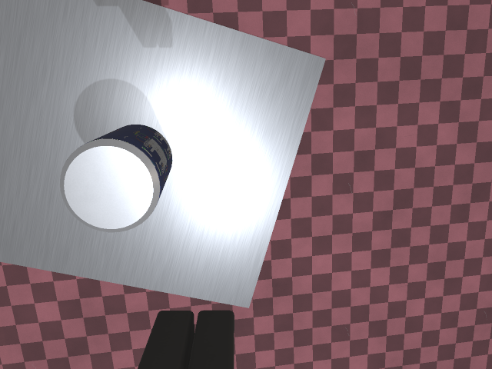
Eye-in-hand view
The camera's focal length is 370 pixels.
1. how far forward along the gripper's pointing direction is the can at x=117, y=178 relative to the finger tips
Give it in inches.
Estimated 6.3 in.
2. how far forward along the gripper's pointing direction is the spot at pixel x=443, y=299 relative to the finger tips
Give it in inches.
Estimated 12.5 in.
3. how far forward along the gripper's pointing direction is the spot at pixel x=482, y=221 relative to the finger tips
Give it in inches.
Estimated 12.5 in.
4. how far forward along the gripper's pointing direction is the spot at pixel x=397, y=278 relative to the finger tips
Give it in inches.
Estimated 12.3 in.
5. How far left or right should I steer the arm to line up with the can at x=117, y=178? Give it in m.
Maybe 0.069 m to the left.
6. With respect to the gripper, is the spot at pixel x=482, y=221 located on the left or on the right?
For the spot at pixel x=482, y=221, it's right.
